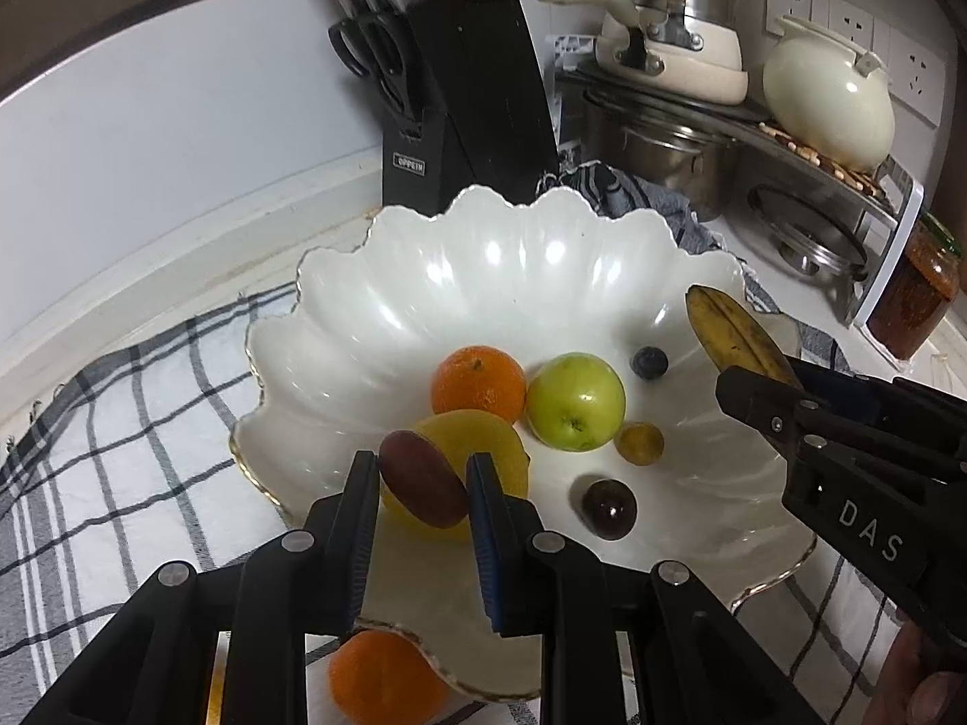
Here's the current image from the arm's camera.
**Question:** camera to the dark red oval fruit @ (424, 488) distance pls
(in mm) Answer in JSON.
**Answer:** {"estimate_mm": 113}

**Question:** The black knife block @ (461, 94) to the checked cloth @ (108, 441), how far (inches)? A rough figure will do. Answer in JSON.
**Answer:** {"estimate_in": 14}

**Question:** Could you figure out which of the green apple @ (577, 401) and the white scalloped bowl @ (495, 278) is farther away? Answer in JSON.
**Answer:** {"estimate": "white scalloped bowl"}

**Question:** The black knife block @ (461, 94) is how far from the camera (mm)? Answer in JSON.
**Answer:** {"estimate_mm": 260}

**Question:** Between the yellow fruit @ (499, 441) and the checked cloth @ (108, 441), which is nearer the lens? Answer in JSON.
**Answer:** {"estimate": "yellow fruit"}

